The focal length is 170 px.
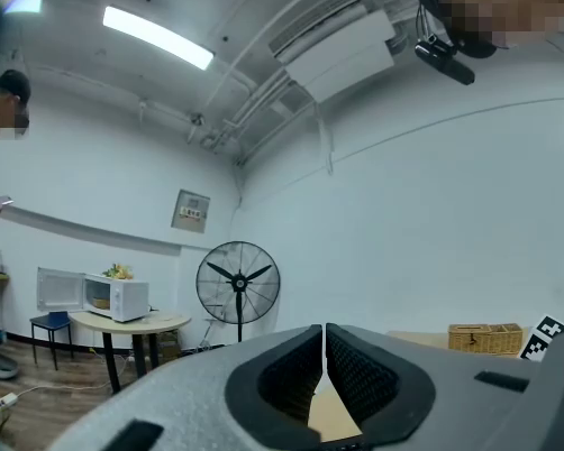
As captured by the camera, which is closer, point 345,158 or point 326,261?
point 326,261

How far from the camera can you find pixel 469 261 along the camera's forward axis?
1.752ft

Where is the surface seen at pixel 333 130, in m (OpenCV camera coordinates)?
(0.483, -0.976, 1.563)

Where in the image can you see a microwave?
[109, 297]

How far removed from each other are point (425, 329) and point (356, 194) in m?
1.009

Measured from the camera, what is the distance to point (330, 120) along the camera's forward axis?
1631 millimetres

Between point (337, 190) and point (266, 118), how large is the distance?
5.343ft

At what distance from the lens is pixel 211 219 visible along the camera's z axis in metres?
2.457

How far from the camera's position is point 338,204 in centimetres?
128.9

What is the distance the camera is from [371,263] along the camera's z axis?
0.971 meters

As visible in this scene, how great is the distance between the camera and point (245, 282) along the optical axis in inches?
58.97

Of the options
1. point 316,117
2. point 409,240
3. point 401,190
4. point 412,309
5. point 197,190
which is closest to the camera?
point 412,309

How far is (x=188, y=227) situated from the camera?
2233 mm

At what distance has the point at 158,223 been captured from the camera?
2.003m

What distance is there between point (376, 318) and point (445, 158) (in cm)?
111.3

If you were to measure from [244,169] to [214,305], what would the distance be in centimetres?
222.9

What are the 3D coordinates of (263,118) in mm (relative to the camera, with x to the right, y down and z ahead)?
(-297, -1483, 2203)

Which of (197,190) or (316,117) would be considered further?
(197,190)
